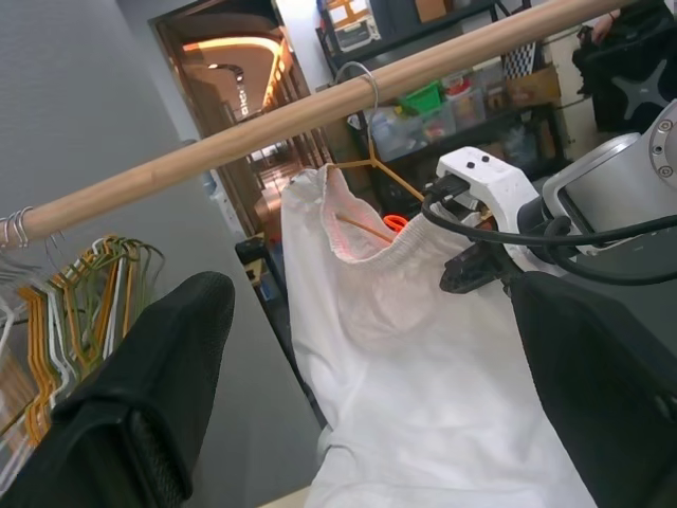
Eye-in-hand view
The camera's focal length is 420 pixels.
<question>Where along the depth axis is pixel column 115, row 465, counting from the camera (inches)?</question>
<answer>About 2.4 in</answer>
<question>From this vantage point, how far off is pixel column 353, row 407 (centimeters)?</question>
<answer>About 41.6 cm</answer>
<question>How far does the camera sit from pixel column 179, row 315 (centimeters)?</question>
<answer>About 7.5 cm</answer>
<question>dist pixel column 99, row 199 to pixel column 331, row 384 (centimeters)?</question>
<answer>About 27.7 cm</answer>
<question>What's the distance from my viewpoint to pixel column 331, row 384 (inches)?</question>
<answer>About 17.1 in</answer>
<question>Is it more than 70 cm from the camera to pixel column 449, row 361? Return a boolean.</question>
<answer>False</answer>
